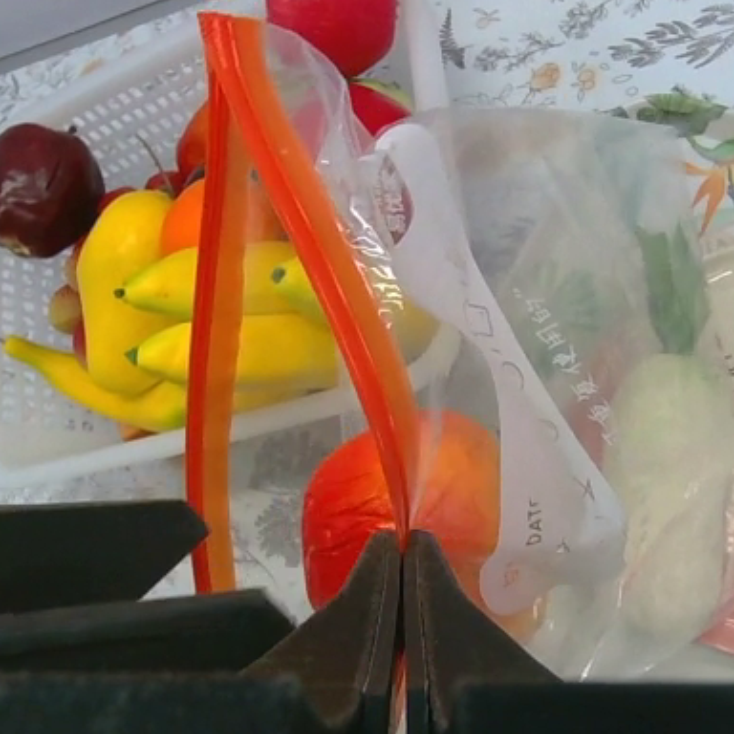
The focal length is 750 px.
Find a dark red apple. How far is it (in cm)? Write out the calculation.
Position in the image: (39, 172)
Opposite edges: (41, 125), (41, 257)
Size in the image = 257 - 125 = 132 px
Real size ≈ 8.4 cm
Depth = focal length · real size / size in the image = 750 · 8.4 / 132 = 47.7 cm
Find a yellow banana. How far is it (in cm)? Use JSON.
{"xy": [163, 287], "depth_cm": 32.6}
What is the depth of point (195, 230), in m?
0.379
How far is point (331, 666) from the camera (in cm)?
8.2
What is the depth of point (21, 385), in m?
0.512
